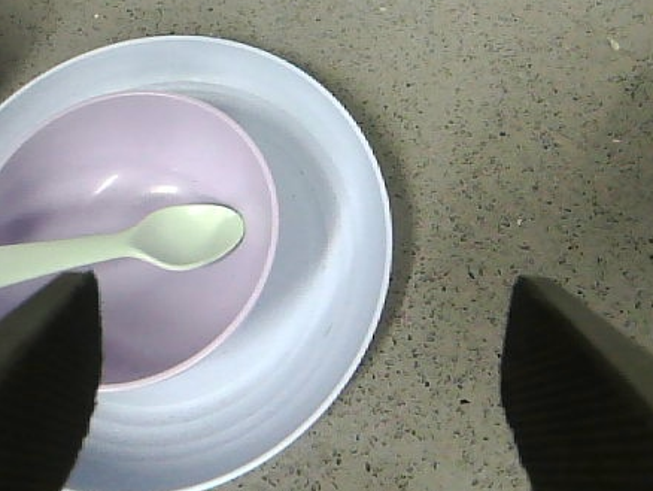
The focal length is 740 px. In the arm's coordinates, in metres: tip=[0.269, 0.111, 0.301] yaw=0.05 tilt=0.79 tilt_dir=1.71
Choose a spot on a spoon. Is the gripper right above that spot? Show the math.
Spoon: at (57, 251)
Going straight down, the gripper lands at: (344, 419)
Gap right in the image ≈ -0.121 m
Gap up in the image ≈ 0.064 m
Image right, in the arm's axes = (cos(yaw), sin(yaw)) = (cos(0.05), sin(0.05)) = (0.999, 0.050)
Image up, in the arm's axes = (-sin(yaw), cos(yaw)) = (-0.050, 0.999)
Move = gap right · image right + gap up · image up = -0.121 · (0.999, 0.050) + 0.064 · (-0.050, 0.999) = (-0.124, 0.058) m
Goal = tip + move = (0.269, 0.111) + (-0.124, 0.058) = (0.145, 0.169) m
Distance to move = √((-0.124)² + 0.058²) = 0.137 m
Lined up (within 0.02 m)? 0.137 ≥ 0.02, so no
